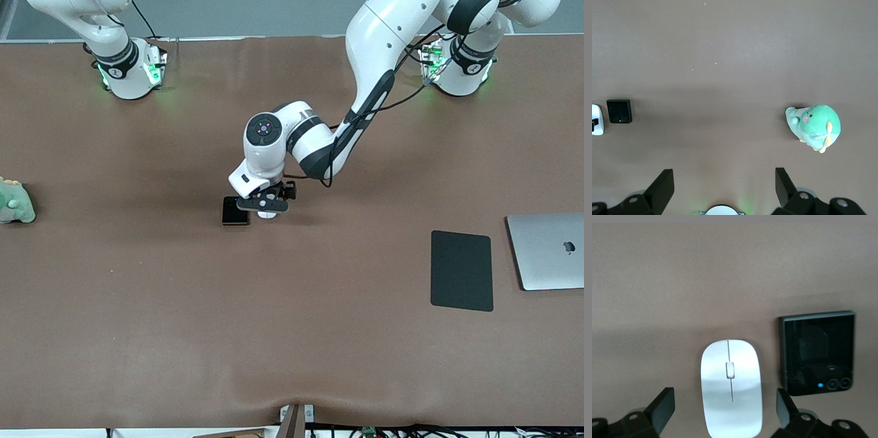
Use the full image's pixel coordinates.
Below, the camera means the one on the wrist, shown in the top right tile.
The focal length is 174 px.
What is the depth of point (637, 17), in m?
0.536
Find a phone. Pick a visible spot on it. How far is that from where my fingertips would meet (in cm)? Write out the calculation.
Where the fingertips would meet: pixel (724, 171), depth: about 16.4 cm
Phone: pixel (619, 111), depth: about 58.7 cm
Forward = object depth - fingertip depth = 58.7 - 16.4 = 42.3 cm
Right of the fingertips: about -38.9 cm
Down from the fingertips: about -4.9 cm
Total distance = sqrt(forward^2 + right^2 + down^2) = sqrt(42.3^2 + (-38.9)^2 + (-4.9)^2) = 57.7 cm
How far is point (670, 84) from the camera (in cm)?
58.7
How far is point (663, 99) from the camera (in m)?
0.599
